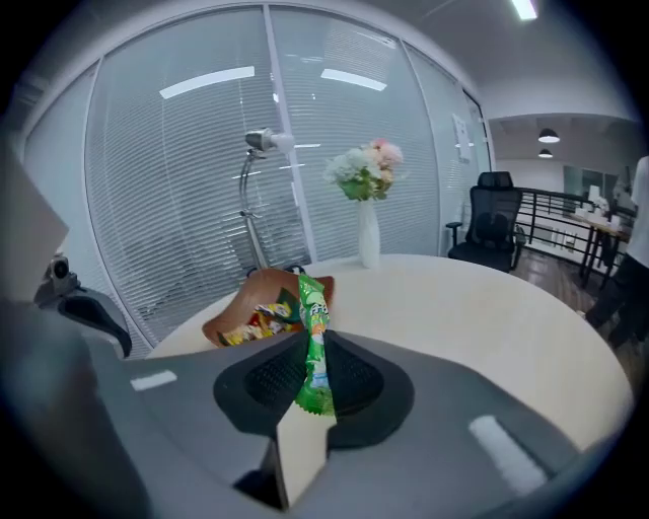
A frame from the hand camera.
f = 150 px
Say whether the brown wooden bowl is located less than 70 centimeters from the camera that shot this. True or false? True.
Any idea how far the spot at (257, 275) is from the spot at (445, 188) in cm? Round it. 148 centimeters.
